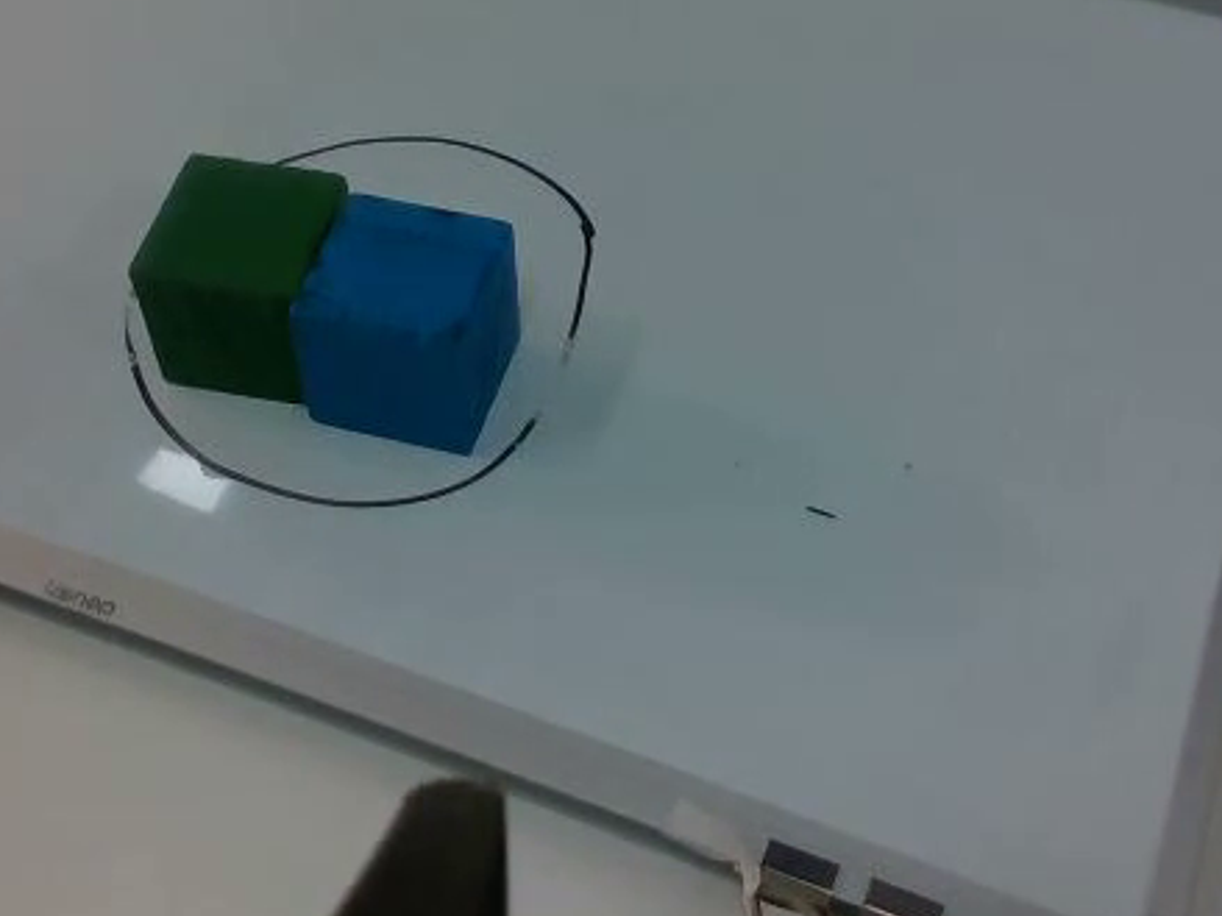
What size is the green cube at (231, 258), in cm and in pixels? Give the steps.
Real span ≈ 6.6 cm
Edges: (202, 386), (253, 166)
Span in pixels = √((253 - 202)² + (386 - 166)²) = 226 px
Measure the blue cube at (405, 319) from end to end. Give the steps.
Real span ≈ 6.6 cm
Edges: (382, 435), (428, 208)
Span in pixels = √((428 - 382)² + (435 - 208)²) = 232 px
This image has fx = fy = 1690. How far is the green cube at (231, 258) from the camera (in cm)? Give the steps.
Depth = focal length × real span / span in pixels = 1690 × 6.6 / 226 = 49.4 cm
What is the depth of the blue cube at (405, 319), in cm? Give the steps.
Depth = focal length × real span / span in pixels = 1690 × 6.6 / 232 = 48.1 cm
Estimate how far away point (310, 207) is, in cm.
48.8
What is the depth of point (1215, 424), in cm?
49.4
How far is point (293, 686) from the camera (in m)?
0.444
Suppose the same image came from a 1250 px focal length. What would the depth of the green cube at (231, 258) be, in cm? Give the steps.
Depth = focal length × real span / span in pixels = 1250 × 6.6 / 226 = 36.5 cm
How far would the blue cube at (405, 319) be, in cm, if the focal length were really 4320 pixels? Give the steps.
Depth = focal length × real span / span in pixels = 4320 × 6.6 / 232 = 122.9 cm
